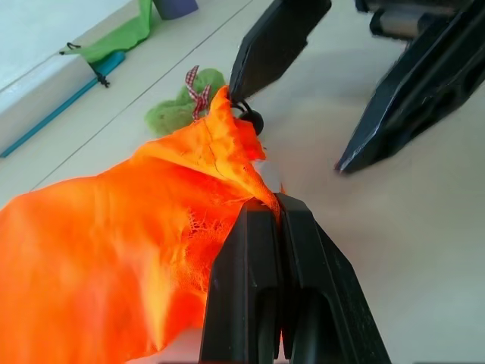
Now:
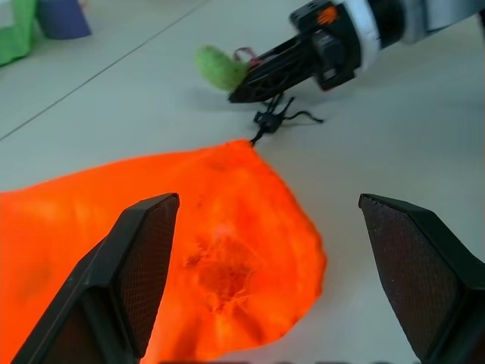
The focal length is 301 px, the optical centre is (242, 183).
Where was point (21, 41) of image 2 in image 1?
[144, 26]
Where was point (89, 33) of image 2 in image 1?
[197, 8]
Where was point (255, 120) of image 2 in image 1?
moved
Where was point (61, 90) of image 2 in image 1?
[171, 61]
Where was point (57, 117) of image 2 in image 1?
[166, 83]
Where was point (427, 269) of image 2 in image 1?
on the gripper
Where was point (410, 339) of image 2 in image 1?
on the gripper
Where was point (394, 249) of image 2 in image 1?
on the gripper
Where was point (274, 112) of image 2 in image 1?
moved
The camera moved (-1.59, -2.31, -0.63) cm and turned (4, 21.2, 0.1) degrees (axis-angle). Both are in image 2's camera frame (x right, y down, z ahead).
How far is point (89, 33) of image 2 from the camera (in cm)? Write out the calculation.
In image 1: (197, 8)
Lens distortion: small
Without the rotation = (197, 8) rotated by (-4, -21.2, -0.1) degrees = (75, 14)
Parallax in y = 14 - 33 = -19 px
Pixels from centre = 14 - 183 = -169 px
Depth = (focal length * move down - pixels from centre * move ahead) / parallax = (301 * (-2.31) - (-169) * (-0.63)) / (-19) = (-695.31 - 106.47) / (-19) = -801.78 / (-19) = 42.2 cm
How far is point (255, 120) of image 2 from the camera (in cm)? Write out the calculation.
In image 1: it moved, so can't triangulate
Depth ~ 24.9 cm
